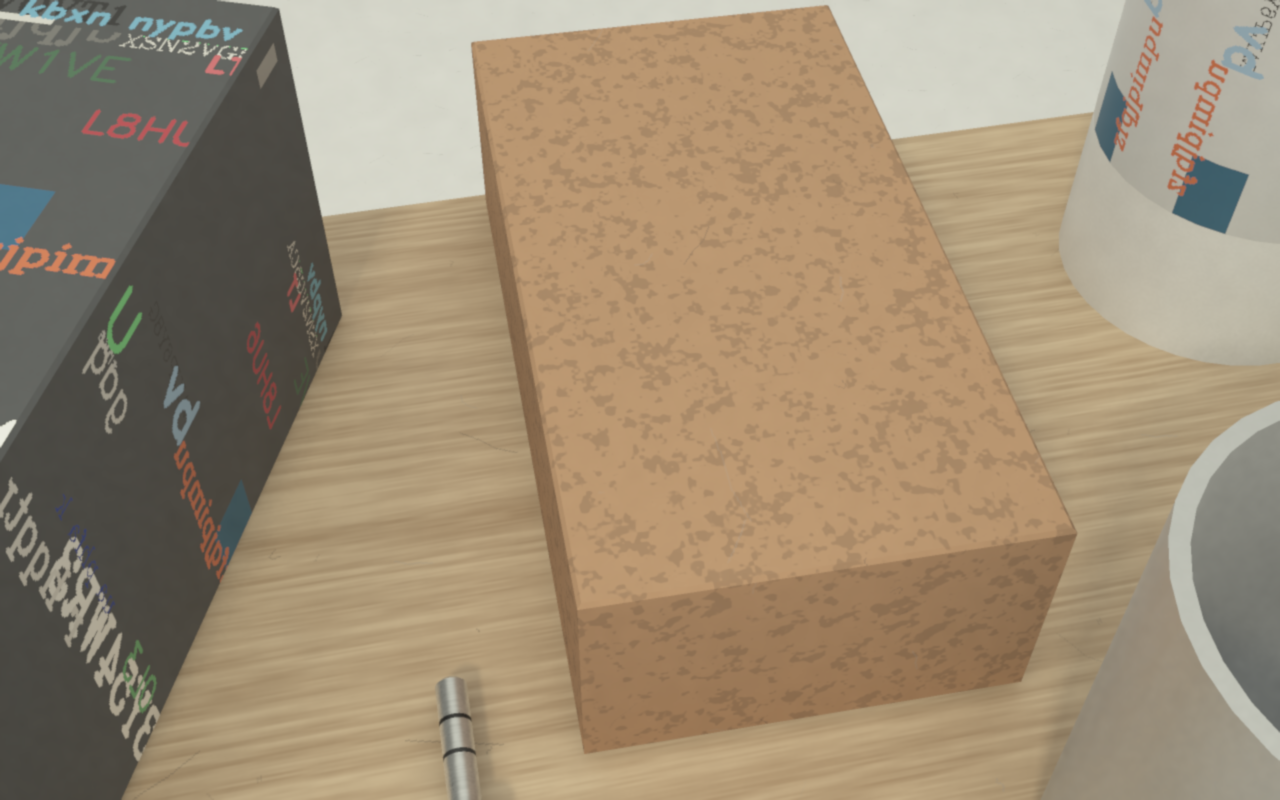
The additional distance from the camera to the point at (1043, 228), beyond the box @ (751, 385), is 109 mm.
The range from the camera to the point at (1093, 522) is 331 mm.
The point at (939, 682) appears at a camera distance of 297 mm.
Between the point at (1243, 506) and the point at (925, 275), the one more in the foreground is the point at (1243, 506).
